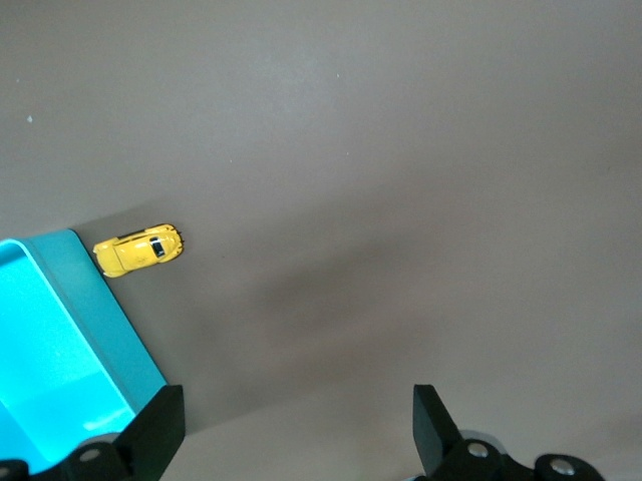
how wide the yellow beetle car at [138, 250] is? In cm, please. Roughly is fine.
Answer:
Around 4 centimeters.
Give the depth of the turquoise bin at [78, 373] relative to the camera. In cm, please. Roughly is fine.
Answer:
Around 54 centimeters.
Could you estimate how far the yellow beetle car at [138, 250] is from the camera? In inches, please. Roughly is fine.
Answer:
Around 19 inches.
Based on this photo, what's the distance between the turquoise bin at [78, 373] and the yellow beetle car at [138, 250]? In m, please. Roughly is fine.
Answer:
Around 0.22 meters.
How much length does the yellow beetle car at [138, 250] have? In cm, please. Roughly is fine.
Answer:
Around 10 centimeters.
